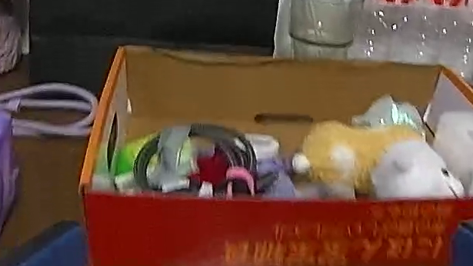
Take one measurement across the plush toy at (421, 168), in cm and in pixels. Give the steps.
Physical span ≈ 5.5 cm
Edges: (373, 168), (448, 168)
Apparent span = 448 - 373 = 75 px
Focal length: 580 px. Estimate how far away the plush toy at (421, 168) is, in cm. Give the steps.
Distance = focal length · physical span / apparent span = 580 · 5.5 / 75 = 42.5 cm
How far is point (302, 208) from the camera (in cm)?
35.0
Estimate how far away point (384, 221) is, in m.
0.365
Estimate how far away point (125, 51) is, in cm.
53.0
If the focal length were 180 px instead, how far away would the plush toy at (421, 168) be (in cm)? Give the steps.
Distance = focal length · physical span / apparent span = 180 · 5.5 / 75 = 13.2 cm
